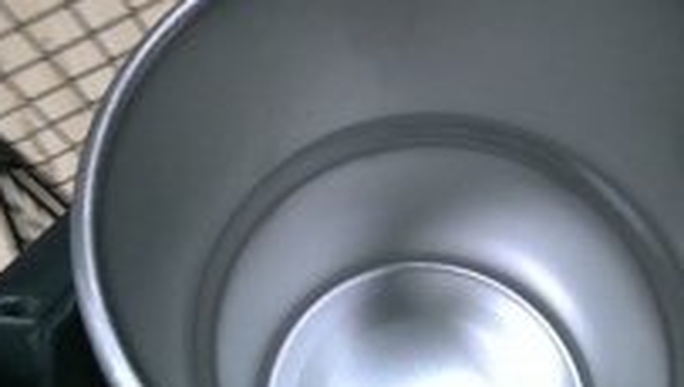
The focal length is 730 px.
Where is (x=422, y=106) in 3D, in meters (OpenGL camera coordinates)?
(0.011, 0.012, -0.100)

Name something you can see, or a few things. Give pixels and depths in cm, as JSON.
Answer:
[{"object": "cup", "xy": [470, 247], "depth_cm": 11.6}]

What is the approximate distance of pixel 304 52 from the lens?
89mm

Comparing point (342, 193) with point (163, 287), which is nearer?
point (163, 287)

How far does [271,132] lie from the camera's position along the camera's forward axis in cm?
9.4

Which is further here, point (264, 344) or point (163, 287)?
point (264, 344)

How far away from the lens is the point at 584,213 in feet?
0.33

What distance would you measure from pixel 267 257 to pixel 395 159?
0.02 m

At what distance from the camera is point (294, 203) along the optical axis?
104 millimetres

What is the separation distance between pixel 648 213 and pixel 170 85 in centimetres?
6.1

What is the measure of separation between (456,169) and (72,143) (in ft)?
0.84

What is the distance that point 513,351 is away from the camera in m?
0.11

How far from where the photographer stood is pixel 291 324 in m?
0.12

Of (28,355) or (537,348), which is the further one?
(537,348)

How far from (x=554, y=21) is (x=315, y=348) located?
2.37 inches

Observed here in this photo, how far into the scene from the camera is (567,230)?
10.4 centimetres

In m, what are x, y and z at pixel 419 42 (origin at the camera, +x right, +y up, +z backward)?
(0.010, 0.019, -0.092)

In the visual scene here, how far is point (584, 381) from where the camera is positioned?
0.11 m
